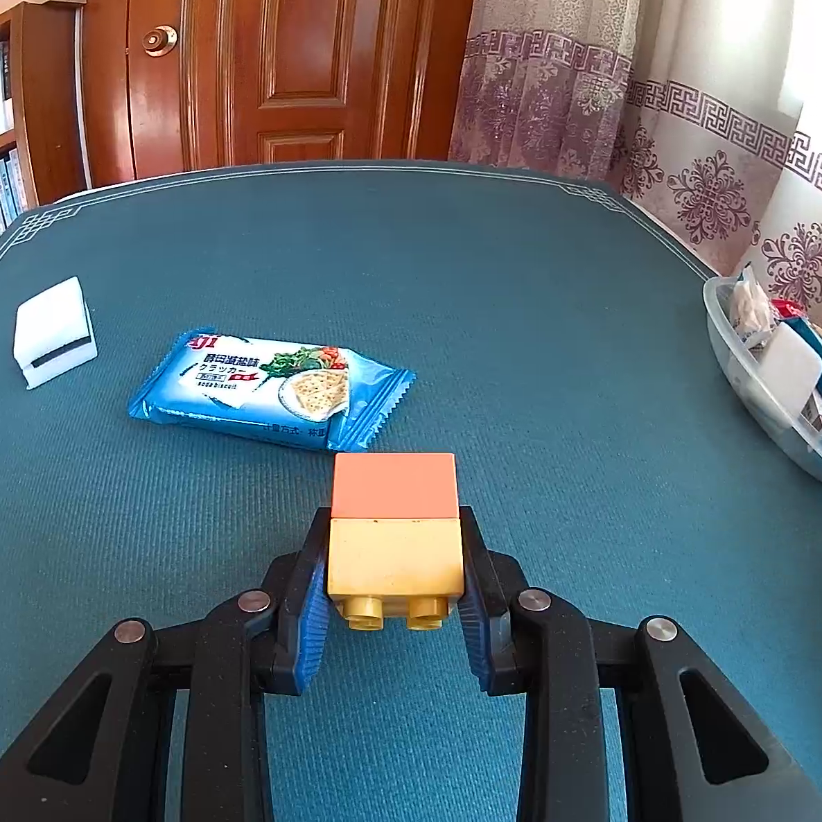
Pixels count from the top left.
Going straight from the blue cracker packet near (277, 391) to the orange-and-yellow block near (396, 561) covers 0.088 meters.
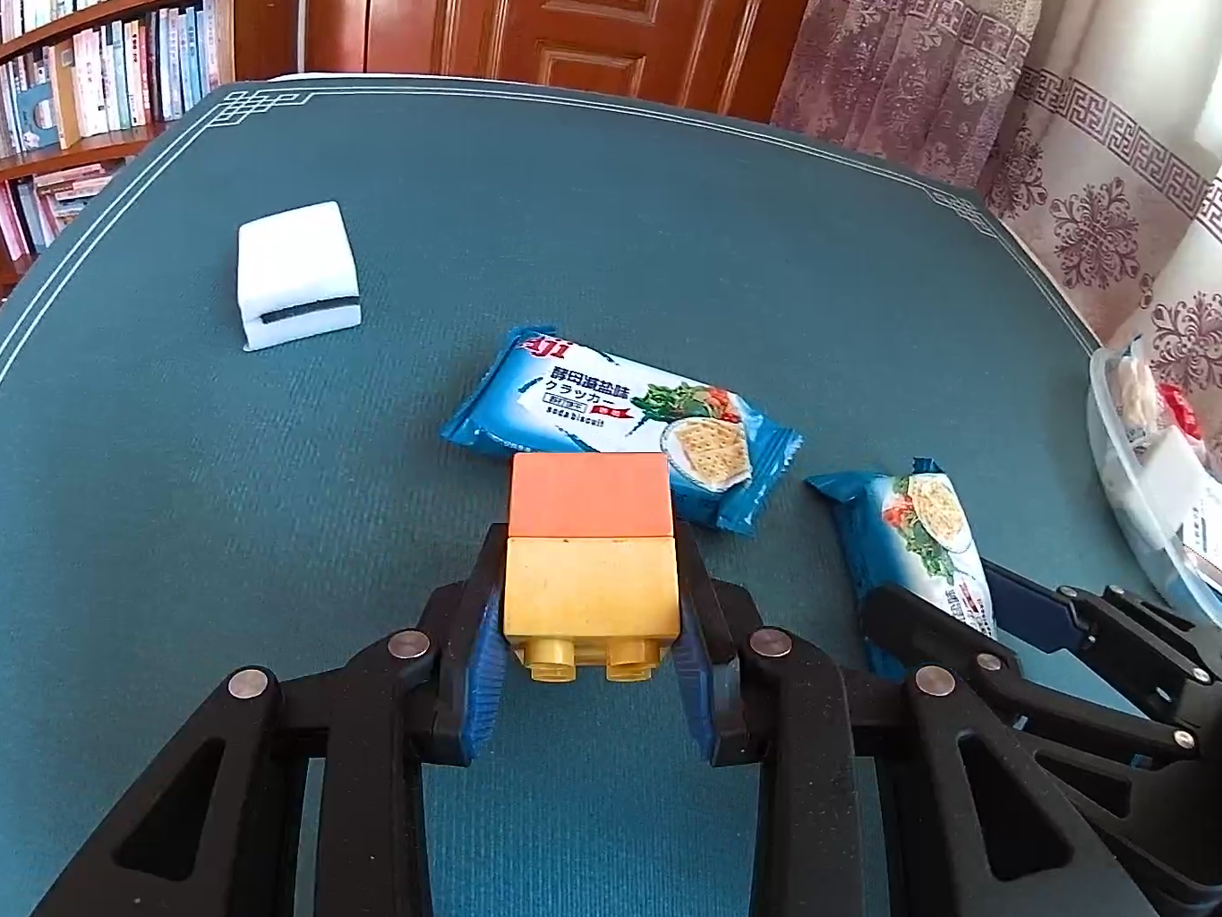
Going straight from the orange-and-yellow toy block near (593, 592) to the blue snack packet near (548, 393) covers 0.079 meters.
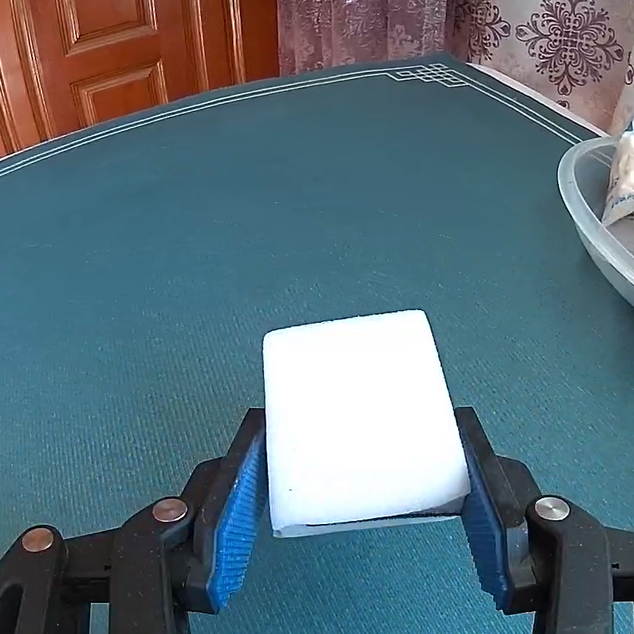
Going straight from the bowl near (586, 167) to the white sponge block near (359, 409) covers 0.259 meters.
